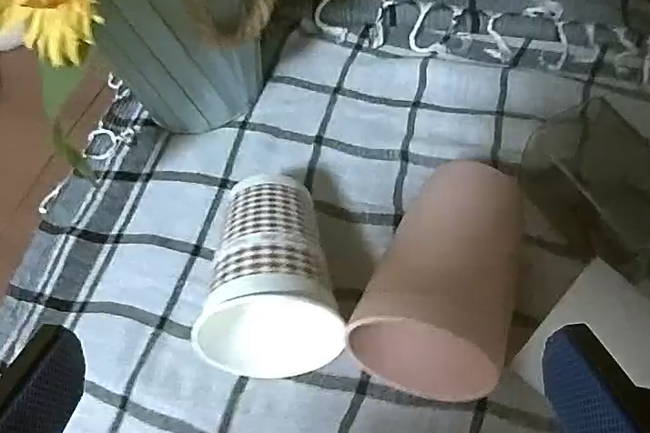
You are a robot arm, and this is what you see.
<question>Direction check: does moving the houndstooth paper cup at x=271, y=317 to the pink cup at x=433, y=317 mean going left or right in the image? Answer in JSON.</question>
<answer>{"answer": "right"}</answer>
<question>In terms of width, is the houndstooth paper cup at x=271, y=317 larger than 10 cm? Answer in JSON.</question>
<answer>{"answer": false}</answer>
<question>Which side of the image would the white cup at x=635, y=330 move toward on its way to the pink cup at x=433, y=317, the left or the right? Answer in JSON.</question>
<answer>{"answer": "left"}</answer>
